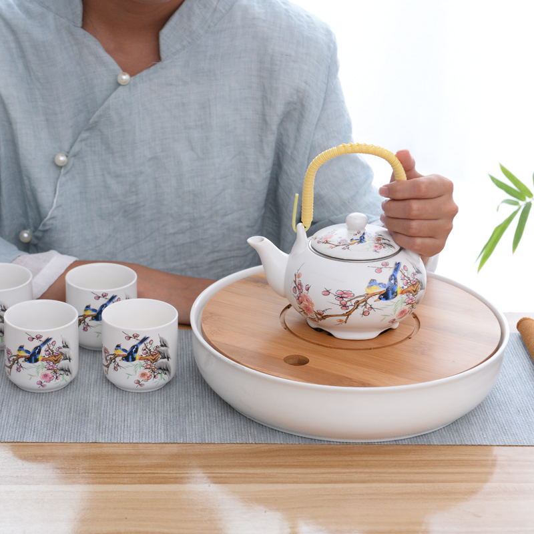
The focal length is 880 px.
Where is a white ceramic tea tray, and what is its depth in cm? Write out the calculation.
Location: (343, 400)
Endpoints: (201, 374), (479, 400)
Size in pixels = √((479 - 201)² + (400 - 374)²) = 279 px
Real size ≈ 23.1 cm
Distance from the camera = focal length · real size / size in pixels = 880 · 23.1 / 279 = 72.9 cm
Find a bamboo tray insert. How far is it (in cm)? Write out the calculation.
Location: (346, 361)
Endpoints: (203, 333), (498, 343)
Size in pixels = √((498 - 203)² + (343 - 333)²) = 295 px
Real size ≈ 26.5 cm
Distance from the camera = focal length · real size / size in pixels = 880 · 26.5 / 295 = 79.1 cm
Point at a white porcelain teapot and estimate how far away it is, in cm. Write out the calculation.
Location: (345, 268)
Endpoints: (306, 171), (381, 332)
Size in pixels = √((381 - 306)² + (332 - 171)²) = 178 px
Real size ≈ 15.8 cm
Distance from the camera = focal length · real size / size in pixels = 880 · 15.8 / 178 = 78.1 cm
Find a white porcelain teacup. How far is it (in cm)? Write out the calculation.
Location: (140, 344)
Endpoints: (137, 391), (143, 298)
Size in pixels = √((143 - 137)² + (391 - 298)²) = 93 px
Real size ≈ 8.4 cm
Distance from the camera = focal length · real size / size in pixels = 880 · 8.4 / 93 = 79.5 cm
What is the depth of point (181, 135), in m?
1.104
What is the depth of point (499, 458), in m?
0.729
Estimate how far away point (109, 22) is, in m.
1.073
